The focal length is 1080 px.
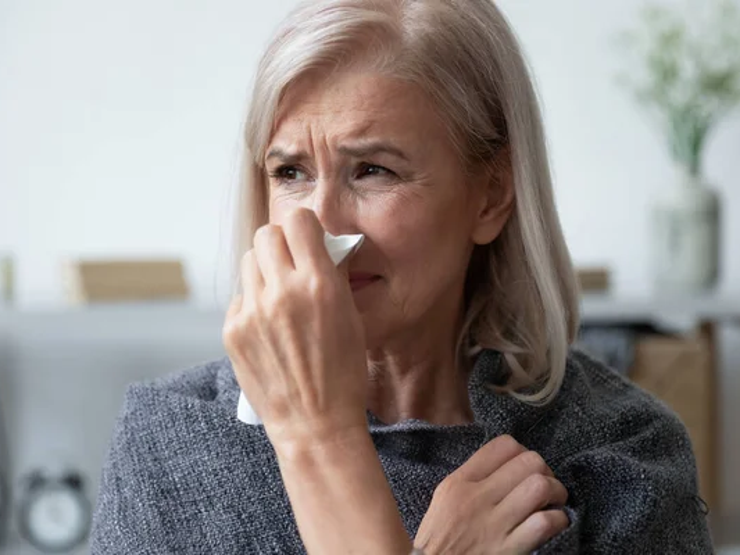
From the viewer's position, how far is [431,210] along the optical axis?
4.11 feet

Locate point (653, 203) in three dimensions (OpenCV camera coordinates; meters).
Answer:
(0.76, -0.20, 2.91)

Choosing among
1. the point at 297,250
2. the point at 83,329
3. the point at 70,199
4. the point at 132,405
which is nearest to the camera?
the point at 297,250

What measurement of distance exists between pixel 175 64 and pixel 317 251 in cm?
233

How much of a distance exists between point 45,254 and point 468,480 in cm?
240

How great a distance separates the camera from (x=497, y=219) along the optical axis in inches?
54.8

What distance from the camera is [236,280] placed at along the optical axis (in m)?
1.44

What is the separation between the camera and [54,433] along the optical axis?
10.8 feet

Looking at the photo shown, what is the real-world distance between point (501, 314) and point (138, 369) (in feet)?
6.75

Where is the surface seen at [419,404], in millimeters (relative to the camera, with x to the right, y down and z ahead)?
(65, 165, 1403)

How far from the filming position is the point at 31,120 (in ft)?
10.7

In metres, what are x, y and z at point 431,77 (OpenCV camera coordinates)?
(0.07, -0.23, 1.26)

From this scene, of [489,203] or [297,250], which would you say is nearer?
[297,250]

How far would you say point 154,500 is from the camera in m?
1.20

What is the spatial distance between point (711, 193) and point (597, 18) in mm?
680

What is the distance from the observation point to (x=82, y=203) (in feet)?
10.7

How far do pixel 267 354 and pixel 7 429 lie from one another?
8.13ft

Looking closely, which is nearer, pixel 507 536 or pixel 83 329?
pixel 507 536

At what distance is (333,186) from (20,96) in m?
2.32

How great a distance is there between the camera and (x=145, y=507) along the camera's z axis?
1195mm

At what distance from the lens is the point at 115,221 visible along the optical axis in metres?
3.26

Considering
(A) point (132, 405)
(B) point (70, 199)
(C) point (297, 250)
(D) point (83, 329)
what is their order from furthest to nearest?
(B) point (70, 199), (D) point (83, 329), (A) point (132, 405), (C) point (297, 250)

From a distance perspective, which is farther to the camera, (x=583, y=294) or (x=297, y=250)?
(x=583, y=294)
